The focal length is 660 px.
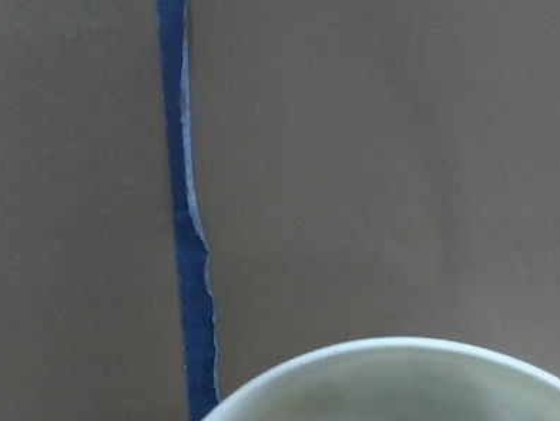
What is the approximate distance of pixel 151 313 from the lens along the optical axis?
0.195 metres

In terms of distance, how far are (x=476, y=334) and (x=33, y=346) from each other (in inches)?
5.14

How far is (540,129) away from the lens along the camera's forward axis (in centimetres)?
17.3

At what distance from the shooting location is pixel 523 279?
0.564 ft

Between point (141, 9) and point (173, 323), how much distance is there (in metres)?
0.091

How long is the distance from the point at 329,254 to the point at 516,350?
5.7 cm

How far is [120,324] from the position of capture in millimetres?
197

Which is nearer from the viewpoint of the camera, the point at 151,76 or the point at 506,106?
the point at 506,106

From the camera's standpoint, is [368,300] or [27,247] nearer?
[368,300]

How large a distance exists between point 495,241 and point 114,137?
0.113 meters

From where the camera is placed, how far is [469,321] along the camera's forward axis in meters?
0.175

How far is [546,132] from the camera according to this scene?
0.172 meters

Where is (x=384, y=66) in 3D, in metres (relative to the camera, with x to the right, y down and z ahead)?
(0.029, -0.039, 0.183)

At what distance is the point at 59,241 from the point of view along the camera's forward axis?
0.202 m

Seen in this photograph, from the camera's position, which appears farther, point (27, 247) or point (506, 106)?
point (27, 247)

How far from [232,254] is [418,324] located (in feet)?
0.183

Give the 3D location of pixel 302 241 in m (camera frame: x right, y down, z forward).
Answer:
(0.006, 0.009, 0.186)

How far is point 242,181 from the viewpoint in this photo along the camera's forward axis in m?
0.190

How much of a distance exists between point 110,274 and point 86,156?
3.6 cm

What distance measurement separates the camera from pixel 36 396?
20.2 cm

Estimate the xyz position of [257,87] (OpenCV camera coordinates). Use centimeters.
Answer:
(-0.6, -3.4, 19.0)
